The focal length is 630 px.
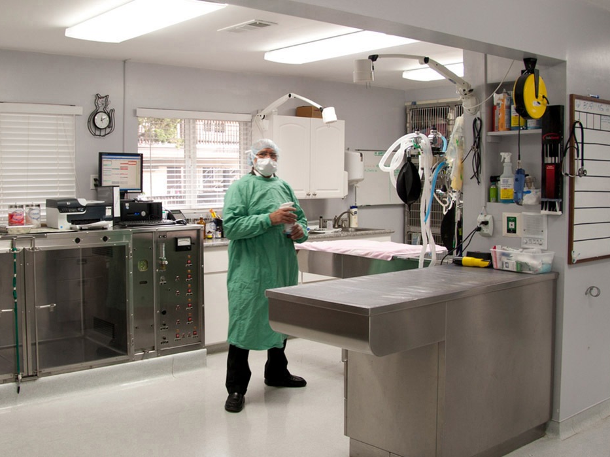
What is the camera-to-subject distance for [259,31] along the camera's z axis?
4.33 m

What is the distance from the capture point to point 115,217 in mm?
4923

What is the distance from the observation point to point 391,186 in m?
7.23

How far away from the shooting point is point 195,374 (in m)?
4.85

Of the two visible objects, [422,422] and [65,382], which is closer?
[422,422]

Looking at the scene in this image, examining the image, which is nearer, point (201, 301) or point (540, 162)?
point (540, 162)

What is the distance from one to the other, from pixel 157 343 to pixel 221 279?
783mm

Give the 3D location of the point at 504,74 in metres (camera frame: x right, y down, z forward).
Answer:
(1.13, -0.88, 3.55)

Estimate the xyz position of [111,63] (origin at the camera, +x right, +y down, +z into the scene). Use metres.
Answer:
(-1.63, -1.40, 5.31)

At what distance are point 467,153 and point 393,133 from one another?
3.71 m

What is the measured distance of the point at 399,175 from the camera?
3.63m

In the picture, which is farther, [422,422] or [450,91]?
[450,91]

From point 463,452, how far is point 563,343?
0.95 meters

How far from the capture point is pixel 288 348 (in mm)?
5488

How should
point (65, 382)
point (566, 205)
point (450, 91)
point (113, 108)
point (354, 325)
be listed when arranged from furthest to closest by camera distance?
point (450, 91), point (113, 108), point (65, 382), point (566, 205), point (354, 325)

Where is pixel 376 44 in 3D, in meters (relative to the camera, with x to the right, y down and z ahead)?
(0.53, -1.36, 4.60)

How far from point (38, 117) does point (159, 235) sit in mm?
1377

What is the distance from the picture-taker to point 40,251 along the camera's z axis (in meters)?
4.38

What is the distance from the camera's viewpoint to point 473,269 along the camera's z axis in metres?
3.52

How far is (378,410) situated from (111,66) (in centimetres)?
375

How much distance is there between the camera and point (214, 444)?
3.50m

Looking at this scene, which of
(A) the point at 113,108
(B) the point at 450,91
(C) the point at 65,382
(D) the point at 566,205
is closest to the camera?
(D) the point at 566,205

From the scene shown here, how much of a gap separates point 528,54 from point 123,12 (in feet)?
7.62
